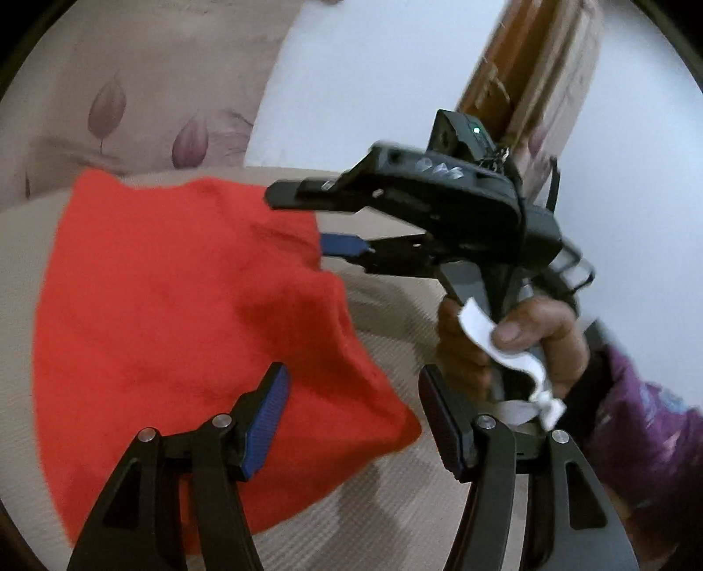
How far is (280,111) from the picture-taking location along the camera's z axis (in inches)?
13.66

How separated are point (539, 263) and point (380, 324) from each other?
15.4 centimetres

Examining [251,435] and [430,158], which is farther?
[430,158]

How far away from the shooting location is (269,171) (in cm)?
41.9

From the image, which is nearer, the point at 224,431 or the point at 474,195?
the point at 224,431

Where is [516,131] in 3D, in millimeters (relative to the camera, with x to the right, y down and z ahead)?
(617, -622, 736)

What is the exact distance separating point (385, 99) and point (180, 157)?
0.413 m

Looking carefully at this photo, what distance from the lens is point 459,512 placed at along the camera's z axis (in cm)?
13.3

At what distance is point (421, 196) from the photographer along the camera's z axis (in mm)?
117

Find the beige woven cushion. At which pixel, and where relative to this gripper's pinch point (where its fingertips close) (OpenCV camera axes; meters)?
(396, 496), offset (0.028, 0.092, 0.003)

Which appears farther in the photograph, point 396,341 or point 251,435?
point 396,341

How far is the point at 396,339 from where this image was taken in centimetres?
24.6

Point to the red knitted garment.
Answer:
[175,316]

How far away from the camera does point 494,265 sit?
146mm

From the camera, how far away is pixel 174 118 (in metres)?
0.240

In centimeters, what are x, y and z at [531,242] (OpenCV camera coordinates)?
(10.2, -3.0, 12.7)

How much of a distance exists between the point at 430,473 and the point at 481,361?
0.089 metres

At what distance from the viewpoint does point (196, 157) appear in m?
0.314

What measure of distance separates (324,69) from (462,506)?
0.576 metres
